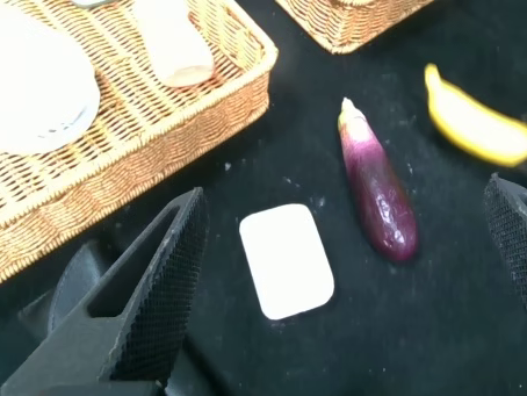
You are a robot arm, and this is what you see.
I'd like to know the width of the purple eggplant. 0.038 m, roughly.
Can you tell how far the banana is from the camera? That's 0.332 m.
